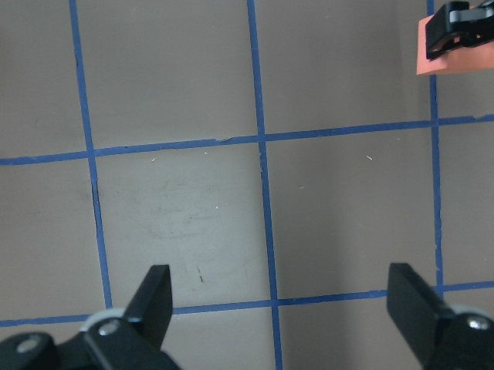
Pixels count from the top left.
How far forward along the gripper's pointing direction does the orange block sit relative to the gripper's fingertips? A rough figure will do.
0.21 m

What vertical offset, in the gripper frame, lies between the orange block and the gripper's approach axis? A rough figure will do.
Up 0.12 m

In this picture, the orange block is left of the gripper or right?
Right

